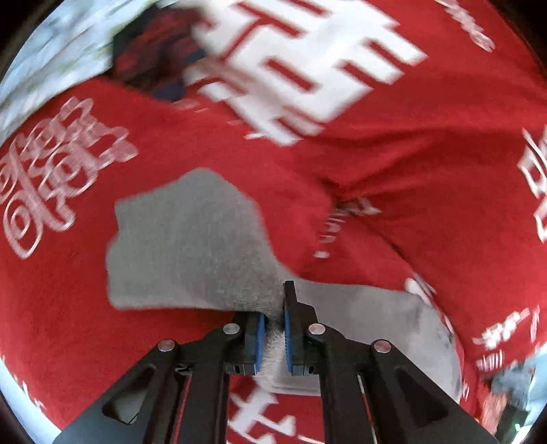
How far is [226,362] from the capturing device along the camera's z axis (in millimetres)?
61

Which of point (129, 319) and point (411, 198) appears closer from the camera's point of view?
point (129, 319)

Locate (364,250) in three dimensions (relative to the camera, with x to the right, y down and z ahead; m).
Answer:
(0.142, 0.030, 0.308)

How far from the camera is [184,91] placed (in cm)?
21.1

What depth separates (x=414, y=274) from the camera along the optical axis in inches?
13.60

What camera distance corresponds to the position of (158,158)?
17.1 centimetres

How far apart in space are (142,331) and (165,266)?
0.06m

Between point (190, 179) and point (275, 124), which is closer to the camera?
point (190, 179)

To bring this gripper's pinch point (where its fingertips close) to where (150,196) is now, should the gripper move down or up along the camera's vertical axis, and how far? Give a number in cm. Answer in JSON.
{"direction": "up", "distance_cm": 6.2}

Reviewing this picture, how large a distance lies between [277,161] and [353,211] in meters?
0.15

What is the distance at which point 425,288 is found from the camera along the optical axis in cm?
35.1

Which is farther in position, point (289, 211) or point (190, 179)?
point (289, 211)

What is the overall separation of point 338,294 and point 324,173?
16.3 centimetres

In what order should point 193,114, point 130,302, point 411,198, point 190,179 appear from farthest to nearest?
point 411,198
point 193,114
point 190,179
point 130,302

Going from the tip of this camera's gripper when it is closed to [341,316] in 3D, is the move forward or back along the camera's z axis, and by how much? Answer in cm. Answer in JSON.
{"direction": "forward", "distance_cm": 9.5}

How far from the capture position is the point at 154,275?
0.12m

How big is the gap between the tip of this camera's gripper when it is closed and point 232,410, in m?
0.13

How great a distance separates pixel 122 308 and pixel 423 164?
368 mm

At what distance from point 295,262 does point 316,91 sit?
210 mm

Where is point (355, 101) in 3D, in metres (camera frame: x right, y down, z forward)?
(0.099, -0.159, 0.208)

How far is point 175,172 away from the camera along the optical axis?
177 millimetres

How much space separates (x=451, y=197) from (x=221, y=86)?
0.38m

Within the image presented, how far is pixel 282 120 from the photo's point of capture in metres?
0.27

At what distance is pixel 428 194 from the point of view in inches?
9.36

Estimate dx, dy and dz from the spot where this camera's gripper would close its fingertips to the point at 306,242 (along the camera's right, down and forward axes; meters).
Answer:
(0.040, -0.022, 0.126)

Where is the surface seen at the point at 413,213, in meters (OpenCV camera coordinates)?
(0.209, -0.027, 0.265)

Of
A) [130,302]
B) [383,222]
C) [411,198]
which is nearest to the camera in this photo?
[130,302]
